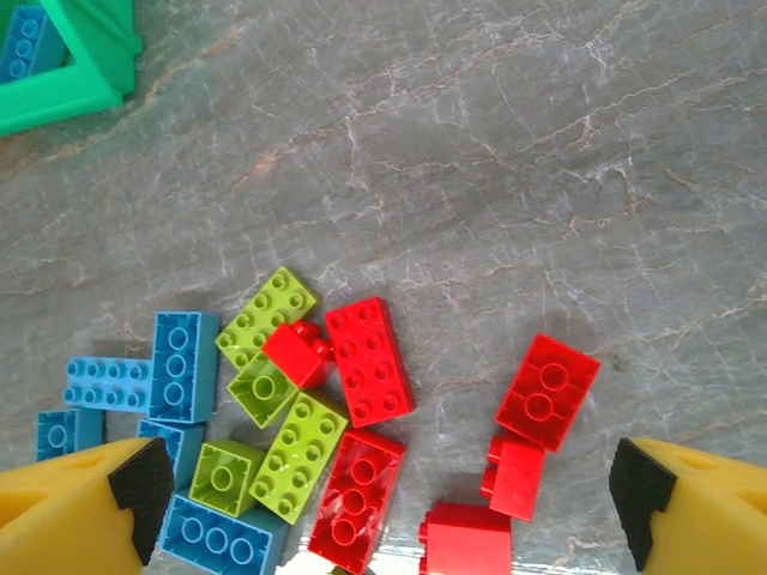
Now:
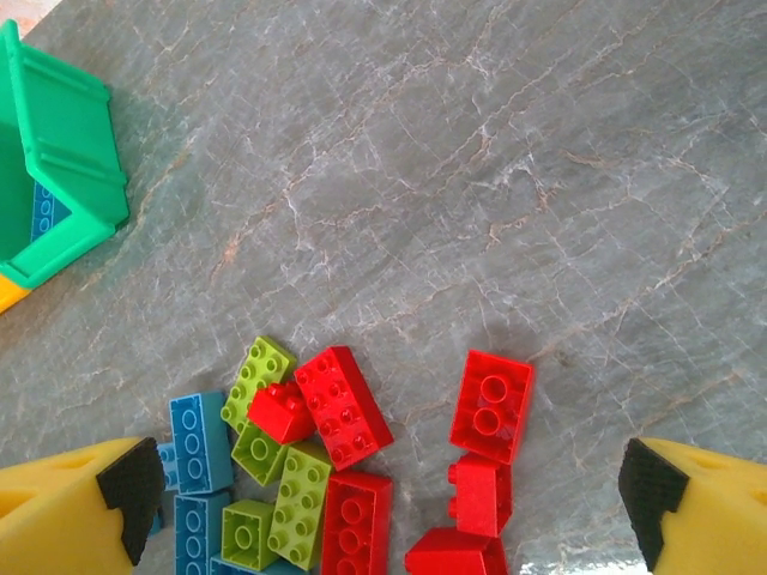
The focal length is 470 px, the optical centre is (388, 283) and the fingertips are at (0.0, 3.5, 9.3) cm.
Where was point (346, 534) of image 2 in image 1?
[352, 494]
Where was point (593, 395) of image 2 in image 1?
[637, 403]
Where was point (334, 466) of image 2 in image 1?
[352, 421]
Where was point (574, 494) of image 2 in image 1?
[596, 491]
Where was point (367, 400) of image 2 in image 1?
[398, 360]
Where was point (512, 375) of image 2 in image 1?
[574, 367]
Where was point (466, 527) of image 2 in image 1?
[500, 507]
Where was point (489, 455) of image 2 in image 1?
[535, 440]
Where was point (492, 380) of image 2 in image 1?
[553, 368]
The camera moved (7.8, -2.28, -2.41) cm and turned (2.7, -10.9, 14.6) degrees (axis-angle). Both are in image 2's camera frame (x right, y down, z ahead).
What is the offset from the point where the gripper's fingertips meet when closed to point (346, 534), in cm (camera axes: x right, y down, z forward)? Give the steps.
Same point in image 1: (352, 494)
Lens distortion: small
Without the rotation = (352, 494) rotated by (-2.7, 10.9, -14.6) degrees = (501, 515)
Disparity in x = 501 - 346 = 155 px
Pixels from centre = 501 - 388 = 113 px
Depth = (focal length * move right - pixels from centre * move ahead) / disparity = (470 * 7.8 - 113 * (-2.41)) / 155 = (3666 - (-272.33)) / 155 = 3938.33 / 155 = 25.4 cm
Right of the camera = (x - centre x) * depth / focal length = (346 - 388) * 25.4 / 470 = -2.3 cm
Down from the camera = (y - centre y) * depth / focal length = (534 - 283) * 25.4 / 470 = 13.6 cm
Offset = (right, down, depth) - fingertips = (-2.3, 13.6, 25.4) - (0.0, 3.5, 9.3) = (-2.3, 10.1, 16.1) cm
Is that point where the fingertips would close? no
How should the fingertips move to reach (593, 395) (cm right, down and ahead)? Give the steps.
Same point in image 1: (637, 403)
Lens distortion: small
Without the rotation = (637, 403) rotated by (-2.7, 10.9, -14.6) degrees = (799, 356)
Disparity in x = 799 - 593 = 206 px
Pixels from centre = 799 - 388 = 411 px
Depth = (focal length * move right - pixels from centre * move ahead) / disparity = (470 * 7.8 - 411 * (-2.41)) / 206 = (3666 - (-990.51)) / 206 = 4656.51 / 206 = 22.6 cm
Right of the camera = (x - centre x) * depth / focal length = (593 - 388) * 22.6 / 470 = 9.9 cm
Down from the camera = (y - centre y) * depth / focal length = (395 - 283) * 22.6 / 470 = 5.4 cm
Offset = (right, down, depth) - fingertips = (9.9, 5.4, 22.6) - (0.0, 3.5, 9.3) = (9.9, 1.9, 13.3) cm
Is that point where the fingertips would close? no
